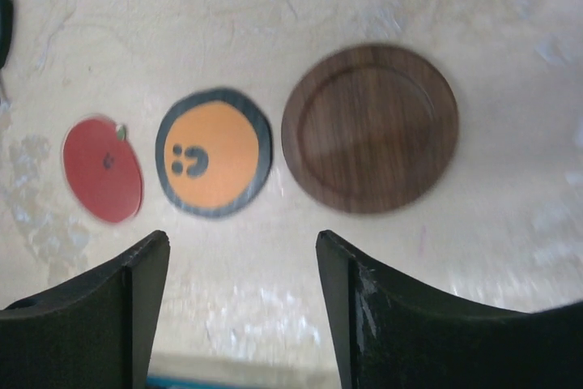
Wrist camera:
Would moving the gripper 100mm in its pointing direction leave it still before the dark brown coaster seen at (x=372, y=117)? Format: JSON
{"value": false}
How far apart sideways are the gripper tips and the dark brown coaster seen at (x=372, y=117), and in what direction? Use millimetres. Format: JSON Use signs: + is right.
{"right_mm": 67}
